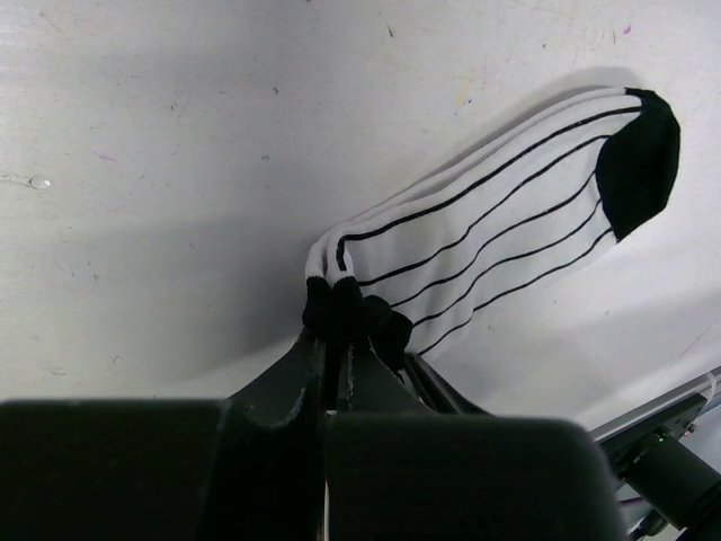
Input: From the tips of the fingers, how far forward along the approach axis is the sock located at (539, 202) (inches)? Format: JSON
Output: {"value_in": 2.0}
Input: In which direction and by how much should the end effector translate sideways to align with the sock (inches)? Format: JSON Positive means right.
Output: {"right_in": 3.0}
